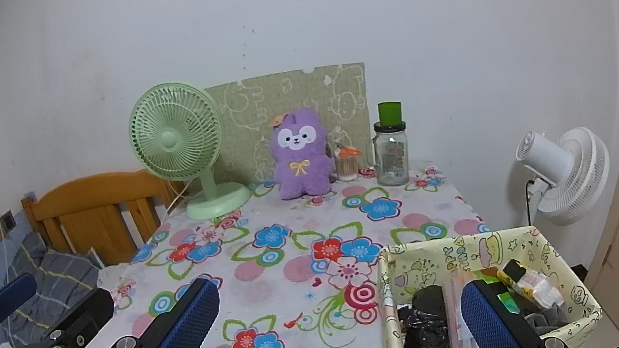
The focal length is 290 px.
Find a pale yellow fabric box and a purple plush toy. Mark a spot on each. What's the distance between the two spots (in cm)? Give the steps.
Pale yellow fabric box: pixel (408, 268), depth ≈ 30.6 cm
Purple plush toy: pixel (298, 146), depth ≈ 65.5 cm
Gap across the image ≈ 25.8 cm
Depth gap = 65.5 − 30.6 = 34.9 cm
Straight-line distance = √(gap across the image² + depth gap²) = √(25.8² + 34.9²) = 43.4 cm
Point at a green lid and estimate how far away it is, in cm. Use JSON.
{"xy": [390, 111], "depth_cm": 60.0}
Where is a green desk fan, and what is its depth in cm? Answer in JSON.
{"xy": [176, 124], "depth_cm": 49.5}
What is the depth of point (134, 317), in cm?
35.6
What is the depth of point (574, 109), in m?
0.719
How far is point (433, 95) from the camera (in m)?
0.715
